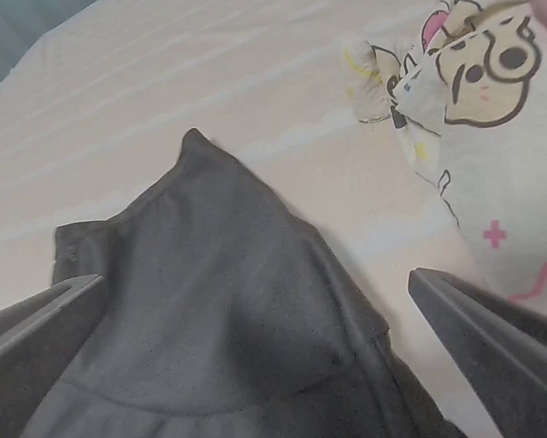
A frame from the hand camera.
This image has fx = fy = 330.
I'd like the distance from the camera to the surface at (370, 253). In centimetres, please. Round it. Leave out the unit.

15

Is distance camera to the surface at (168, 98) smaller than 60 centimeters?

Yep

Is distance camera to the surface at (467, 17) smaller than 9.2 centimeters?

Nope

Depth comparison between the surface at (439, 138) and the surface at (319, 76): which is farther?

surface at (319, 76)

